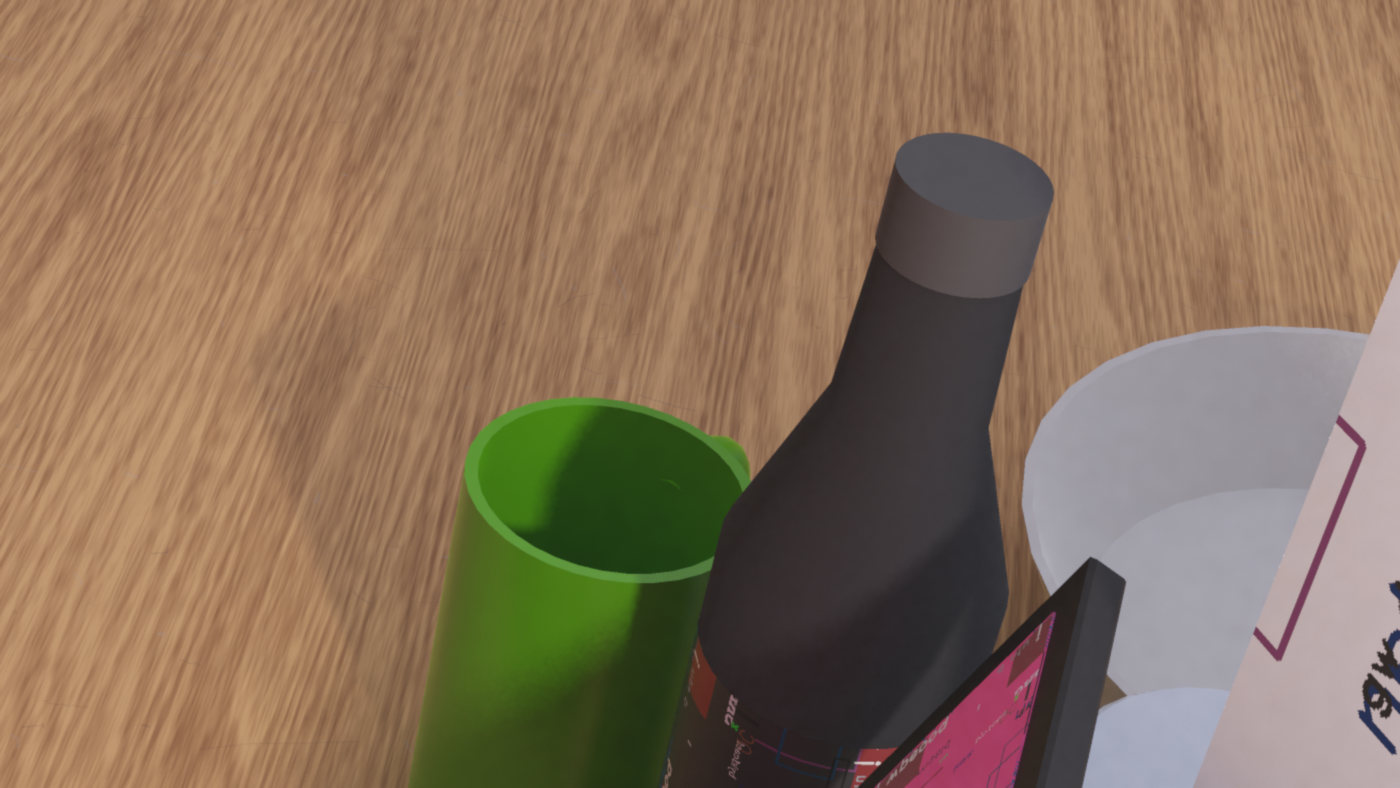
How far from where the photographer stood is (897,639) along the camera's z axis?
558 mm

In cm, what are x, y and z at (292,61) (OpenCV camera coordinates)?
(-13.8, -11.3, 97.6)

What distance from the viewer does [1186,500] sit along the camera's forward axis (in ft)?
2.815

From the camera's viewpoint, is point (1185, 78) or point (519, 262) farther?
point (1185, 78)

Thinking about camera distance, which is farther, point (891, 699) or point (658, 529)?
point (658, 529)

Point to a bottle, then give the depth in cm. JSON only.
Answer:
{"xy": [873, 501], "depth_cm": 55.1}

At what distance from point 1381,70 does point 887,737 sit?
63.1cm

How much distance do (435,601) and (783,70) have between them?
1.107ft

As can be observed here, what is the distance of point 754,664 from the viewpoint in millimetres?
570

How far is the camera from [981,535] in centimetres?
56.2

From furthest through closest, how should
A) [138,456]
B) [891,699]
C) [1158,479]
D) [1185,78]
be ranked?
[1185,78] > [1158,479] > [138,456] > [891,699]

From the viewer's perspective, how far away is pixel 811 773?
0.577 meters

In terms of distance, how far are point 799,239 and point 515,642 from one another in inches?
13.05

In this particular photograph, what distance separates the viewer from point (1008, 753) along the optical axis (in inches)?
18.78

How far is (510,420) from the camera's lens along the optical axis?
0.663 m

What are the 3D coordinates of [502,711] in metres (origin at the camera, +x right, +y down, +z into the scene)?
(-0.045, 0.072, 0.651)

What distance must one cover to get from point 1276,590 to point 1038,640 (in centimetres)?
6.8

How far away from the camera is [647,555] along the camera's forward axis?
0.696 meters
